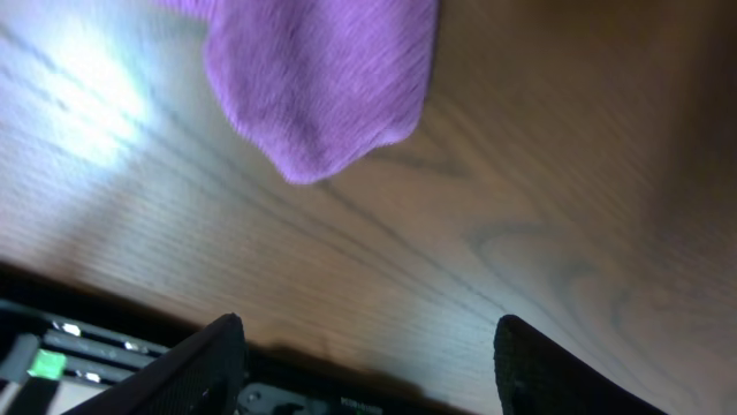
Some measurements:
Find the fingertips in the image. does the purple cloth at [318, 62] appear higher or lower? Higher.
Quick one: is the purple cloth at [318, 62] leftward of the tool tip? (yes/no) Yes.
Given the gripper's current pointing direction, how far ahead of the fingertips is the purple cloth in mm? 111 millimeters.
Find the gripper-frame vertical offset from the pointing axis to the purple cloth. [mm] Up by 60 millimeters.
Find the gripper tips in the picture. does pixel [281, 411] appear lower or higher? Lower.
